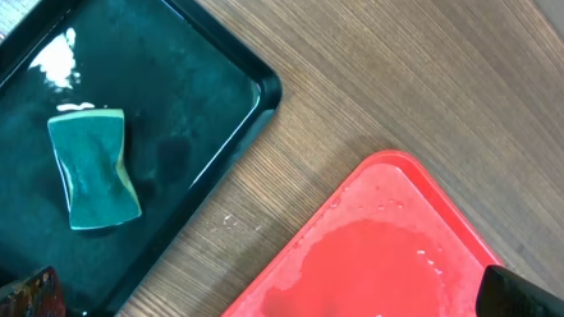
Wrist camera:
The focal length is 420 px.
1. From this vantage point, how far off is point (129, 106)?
34.6 cm
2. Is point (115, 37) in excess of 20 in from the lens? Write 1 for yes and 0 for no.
0
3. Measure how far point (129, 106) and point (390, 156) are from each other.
25.0 cm
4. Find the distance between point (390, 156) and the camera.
41.6 cm
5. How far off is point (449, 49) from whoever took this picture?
44.5 cm
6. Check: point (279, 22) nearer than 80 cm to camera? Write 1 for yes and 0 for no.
1
